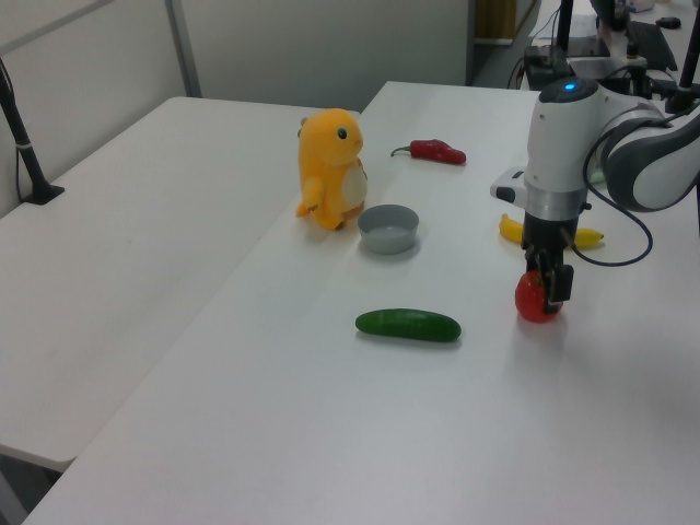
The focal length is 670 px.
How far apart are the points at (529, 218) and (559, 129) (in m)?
0.156
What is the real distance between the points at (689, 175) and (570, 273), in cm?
22.3
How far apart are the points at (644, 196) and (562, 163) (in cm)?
11.5
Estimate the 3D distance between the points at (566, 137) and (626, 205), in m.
0.112
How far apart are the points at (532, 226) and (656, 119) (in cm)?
21.7
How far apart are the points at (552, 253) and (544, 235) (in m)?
0.033
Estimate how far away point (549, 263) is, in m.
0.972
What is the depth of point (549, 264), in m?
0.973
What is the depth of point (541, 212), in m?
0.921
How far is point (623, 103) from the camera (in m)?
0.845
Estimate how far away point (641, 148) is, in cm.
78.2
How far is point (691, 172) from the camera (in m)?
0.778
